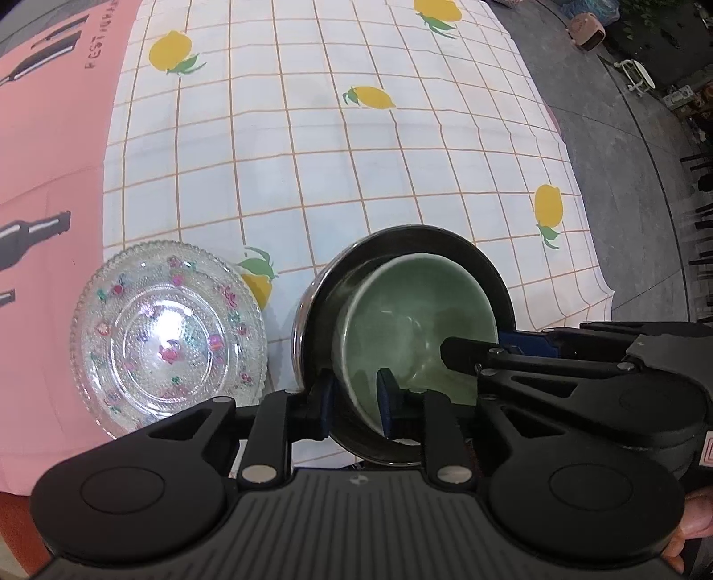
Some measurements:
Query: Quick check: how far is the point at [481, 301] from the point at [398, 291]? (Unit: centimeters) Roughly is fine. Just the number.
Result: 5
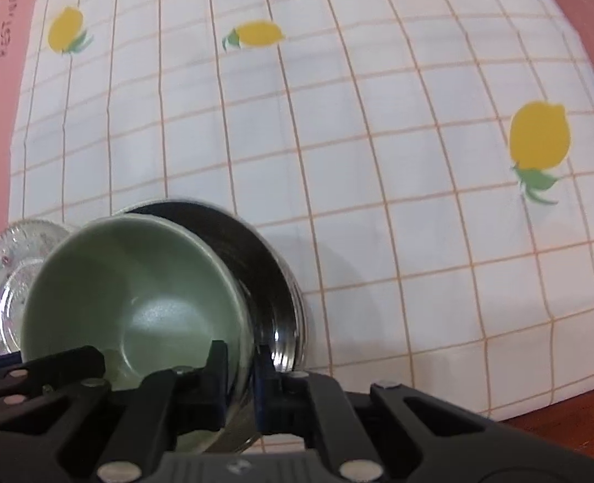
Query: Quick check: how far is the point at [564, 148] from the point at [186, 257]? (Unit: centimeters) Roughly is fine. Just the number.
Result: 28
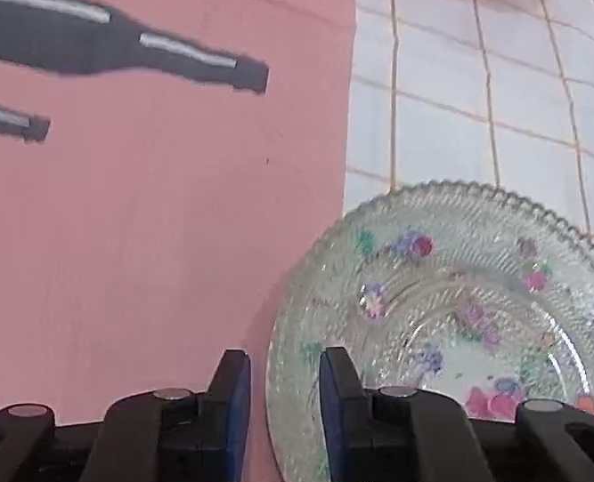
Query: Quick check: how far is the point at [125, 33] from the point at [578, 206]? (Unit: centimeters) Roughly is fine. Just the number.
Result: 22
